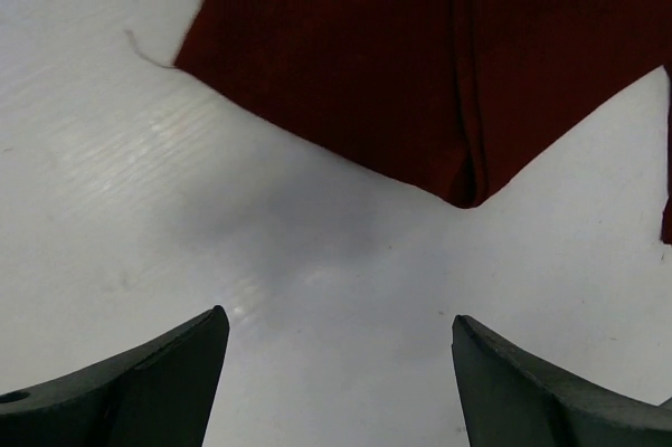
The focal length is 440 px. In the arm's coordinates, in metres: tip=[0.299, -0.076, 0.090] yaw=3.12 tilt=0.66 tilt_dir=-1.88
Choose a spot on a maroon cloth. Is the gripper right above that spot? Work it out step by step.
Maroon cloth: pixel (441, 94)
Spot straight below the gripper: (313, 267)
Gap right in the image: about 0.062 m
Gap up in the image: about 0.084 m
Image right, in the arm's axes = (cos(yaw), sin(yaw)) = (cos(3.12), sin(3.12)) = (-1.000, 0.022)
Image up, in the arm's axes = (-sin(yaw), cos(yaw)) = (-0.022, -1.000)
Move = gap right * image right + gap up * image up = 0.062 * (-1.000, 0.022) + 0.084 * (-0.022, -1.000) = (-0.064, -0.083) m
New position = tip + move = (0.299, -0.076) + (-0.064, -0.083) = (0.235, -0.159) m
Length of the move = sqrt((-0.064)^2 + (-0.083)^2) = 0.105 m
Lined up (within 0.02 m)? 0.105 >= 0.02, so no
